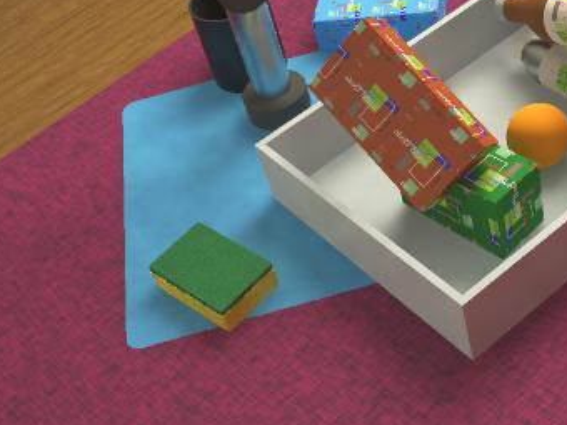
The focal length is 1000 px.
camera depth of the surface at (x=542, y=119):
92 centimetres
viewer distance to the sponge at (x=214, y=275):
94 centimetres
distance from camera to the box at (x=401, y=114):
88 centimetres
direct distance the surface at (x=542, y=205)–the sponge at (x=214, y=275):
32 centimetres
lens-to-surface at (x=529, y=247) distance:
81 centimetres
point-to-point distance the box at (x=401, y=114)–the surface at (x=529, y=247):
17 centimetres
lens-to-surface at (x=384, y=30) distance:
89 centimetres
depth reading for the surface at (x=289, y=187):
98 centimetres
